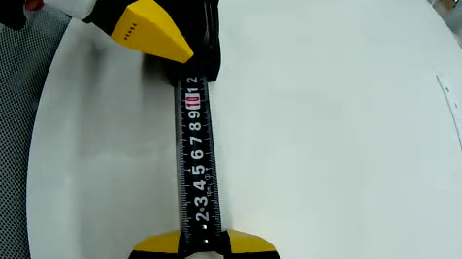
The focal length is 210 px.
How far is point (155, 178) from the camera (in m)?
0.140
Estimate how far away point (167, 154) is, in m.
0.145
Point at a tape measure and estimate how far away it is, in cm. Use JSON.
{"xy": [201, 224], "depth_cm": 11.2}
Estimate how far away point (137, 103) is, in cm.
16.1
